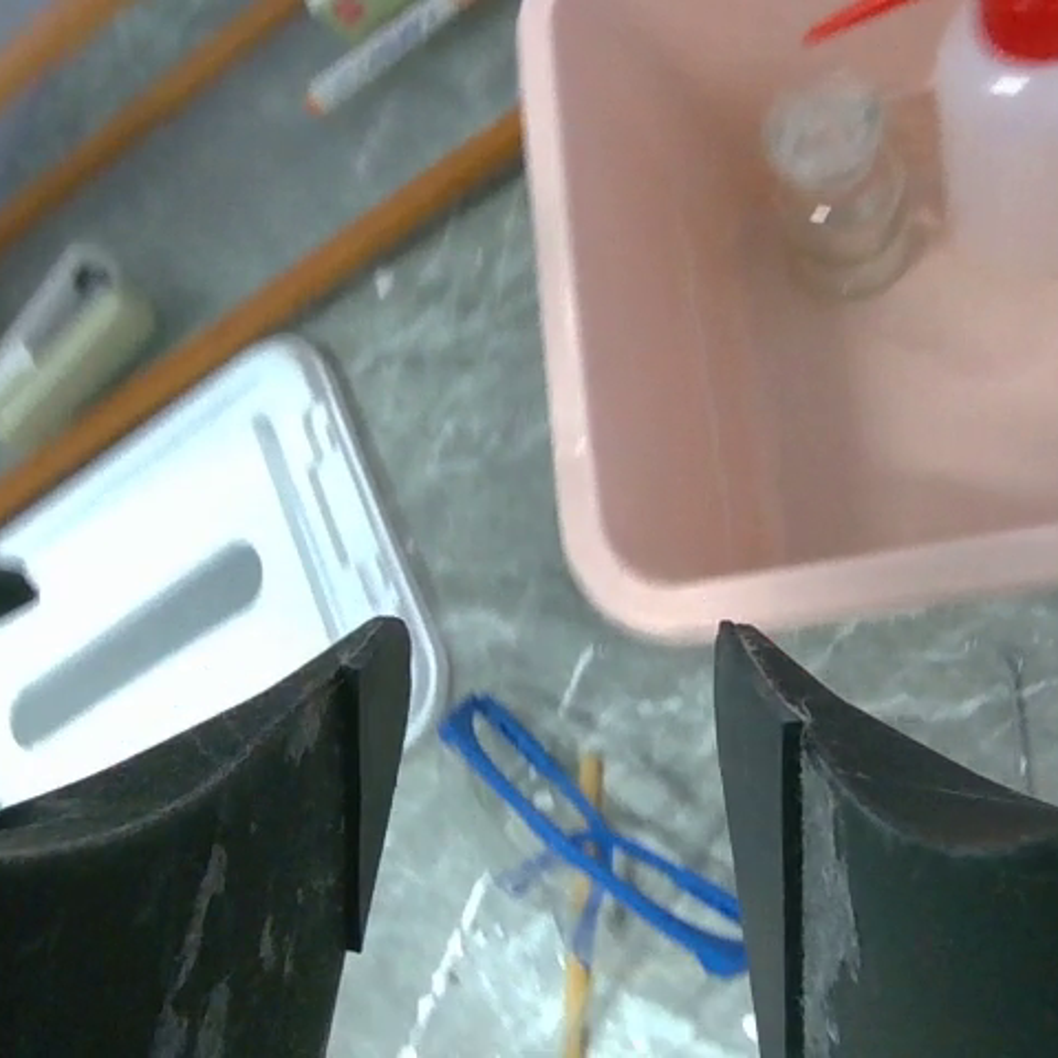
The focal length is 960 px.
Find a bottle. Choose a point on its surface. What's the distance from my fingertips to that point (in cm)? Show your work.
Where the fingertips would meet: pixel (560, 645), depth ≈ 14.9 cm
Bottle: pixel (843, 208), depth ≈ 32.0 cm
Ahead = object depth - fingertip depth = 32.0 - 14.9 = 17.1 cm
Right of the fingertips ≈ 8.8 cm
Down from the fingertips ≈ -12.5 cm
Total distance = √(ahead² + right² + down²) = √(17.1² + 8.8² + (-12.5)²) = 22.9 cm
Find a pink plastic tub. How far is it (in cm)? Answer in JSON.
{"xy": [973, 435], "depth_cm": 34.8}
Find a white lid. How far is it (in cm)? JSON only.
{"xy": [212, 556], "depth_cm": 45.5}
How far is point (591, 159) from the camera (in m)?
0.278
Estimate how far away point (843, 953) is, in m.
0.073
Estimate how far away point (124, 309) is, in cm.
47.7
